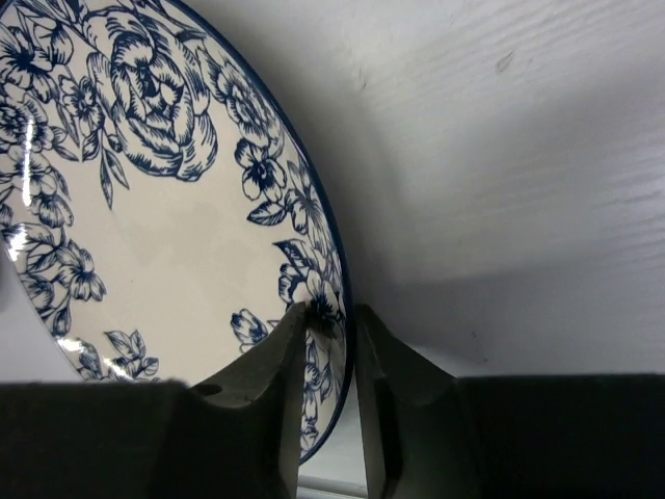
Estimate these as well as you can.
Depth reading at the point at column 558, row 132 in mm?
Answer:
Its depth is about 100 mm.
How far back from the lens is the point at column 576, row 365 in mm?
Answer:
Looks like 117 mm.
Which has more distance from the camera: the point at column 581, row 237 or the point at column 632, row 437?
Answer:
The point at column 581, row 237, it's more distant.
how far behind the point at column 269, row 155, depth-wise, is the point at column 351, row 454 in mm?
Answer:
41 mm.
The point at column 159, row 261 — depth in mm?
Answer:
The depth is 182 mm.
